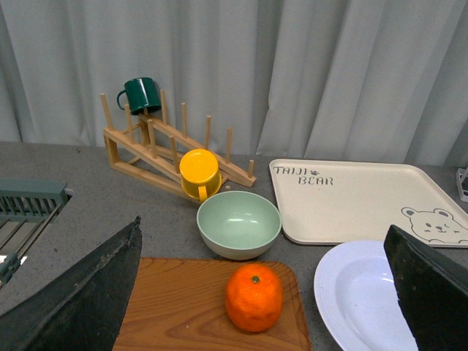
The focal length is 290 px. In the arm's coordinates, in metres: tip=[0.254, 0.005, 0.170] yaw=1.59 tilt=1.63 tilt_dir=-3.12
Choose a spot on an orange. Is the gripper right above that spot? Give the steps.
Orange: at (254, 297)
Where the gripper would land: below the picture
Offset right in the picture ≈ 0.020 m
Offset up in the picture ≈ 0.152 m
Picture right, in the arm's axes = (cos(yaw), sin(yaw)) = (cos(1.59), sin(1.59)) = (-0.019, 1.000)
Picture up, in the arm's axes = (-sin(yaw), cos(yaw)) = (-1.000, -0.019)
Move = offset right · picture right + offset up · picture up = 0.020 · (-0.019, 1.000) + 0.152 · (-1.000, -0.019) = (-0.152, 0.017) m
Goal = tip + move = (0.254, 0.005) + (-0.152, 0.017) = (0.102, 0.022) m
Distance to move = √((-0.152)² + 0.017²) = 0.153 m
Lined up (within 0.02 m)? 0.153 ≥ 0.02, so no
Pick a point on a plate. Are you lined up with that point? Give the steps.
Plate: at (358, 300)
Where the gripper would land: below the picture
Offset right in the picture ≈ 0.177 m
Offset up in the picture ≈ 0.209 m
Picture right, in the arm's axes = (cos(yaw), sin(yaw)) = (cos(1.59), sin(1.59)) = (-0.019, 1.000)
Picture up, in the arm's axes = (-sin(yaw), cos(yaw)) = (-1.000, -0.019)
Move = offset right · picture right + offset up · picture up = 0.177 · (-0.019, 1.000) + 0.209 · (-1.000, -0.019) = (-0.212, 0.173) m
Goal = tip + move = (0.254, 0.005) + (-0.212, 0.173) = (0.042, 0.178) m
Distance to move = √((-0.212)² + 0.173²) = 0.274 m
Lined up (within 0.02 m)? 0.274 ≥ 0.02, so no
